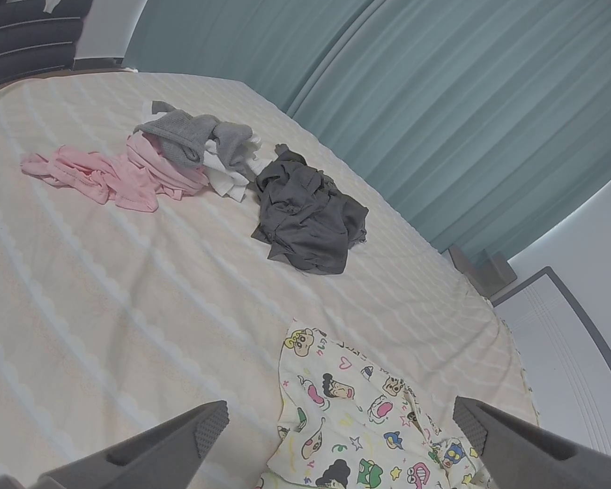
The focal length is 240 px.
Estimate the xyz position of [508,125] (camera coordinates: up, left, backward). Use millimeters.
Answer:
(741, -1111, -1043)

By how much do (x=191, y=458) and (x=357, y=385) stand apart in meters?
0.340

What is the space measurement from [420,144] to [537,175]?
79.1 centimetres

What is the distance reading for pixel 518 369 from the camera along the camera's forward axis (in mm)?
559

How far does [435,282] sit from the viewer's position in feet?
2.871

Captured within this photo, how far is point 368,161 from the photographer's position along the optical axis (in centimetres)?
144.1

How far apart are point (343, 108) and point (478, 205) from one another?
3.367 ft

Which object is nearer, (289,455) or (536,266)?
(289,455)

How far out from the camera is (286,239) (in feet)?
1.492

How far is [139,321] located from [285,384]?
0.197 meters

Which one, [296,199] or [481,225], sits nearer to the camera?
[296,199]

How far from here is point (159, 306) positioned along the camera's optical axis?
0.899 ft

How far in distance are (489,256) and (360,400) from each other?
5.182ft

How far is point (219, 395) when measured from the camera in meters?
0.236

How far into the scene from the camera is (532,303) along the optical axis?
3.053 ft

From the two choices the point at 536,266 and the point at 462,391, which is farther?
the point at 536,266

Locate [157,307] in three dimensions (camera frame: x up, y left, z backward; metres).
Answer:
(-0.071, 0.186, -0.272)

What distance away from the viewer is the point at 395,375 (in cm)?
40.0

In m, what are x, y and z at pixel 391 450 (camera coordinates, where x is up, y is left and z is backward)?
(-0.321, -0.128, -0.278)

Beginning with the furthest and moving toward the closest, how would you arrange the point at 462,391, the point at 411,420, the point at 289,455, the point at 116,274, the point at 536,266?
1. the point at 536,266
2. the point at 462,391
3. the point at 411,420
4. the point at 116,274
5. the point at 289,455

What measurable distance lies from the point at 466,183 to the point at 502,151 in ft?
0.957

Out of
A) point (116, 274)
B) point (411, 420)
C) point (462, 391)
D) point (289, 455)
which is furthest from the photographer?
point (462, 391)

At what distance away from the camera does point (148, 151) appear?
1.184ft
